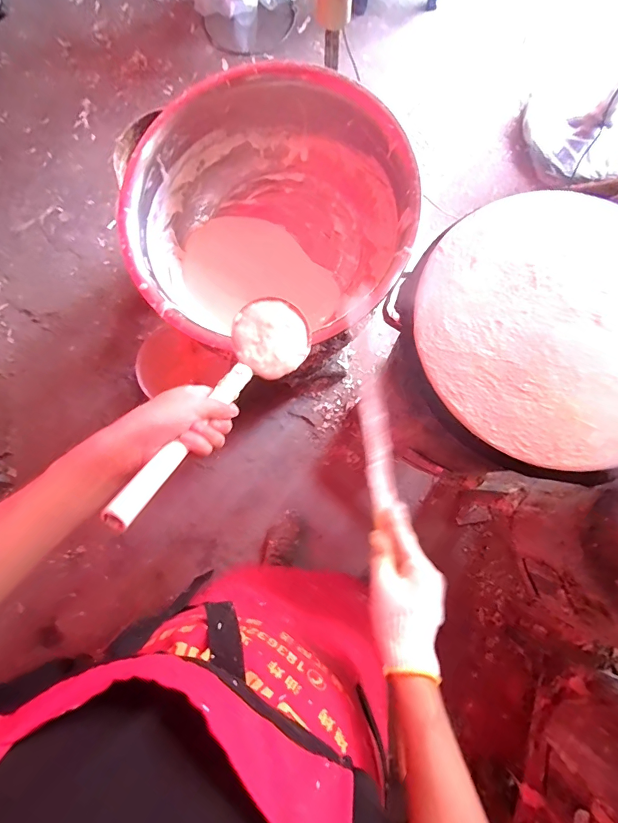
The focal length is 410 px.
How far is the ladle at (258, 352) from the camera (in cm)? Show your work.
Endpoints: (301, 314), (101, 516)
Actual size ≈ 28.5 cm
Size in the image = √((301 − 101)² + (516 − 314)²) = 284 px
Distance from the camera = focal length × actual size ÷ size in the image = 410 × 28.5 ÷ 284 = 41.1 cm
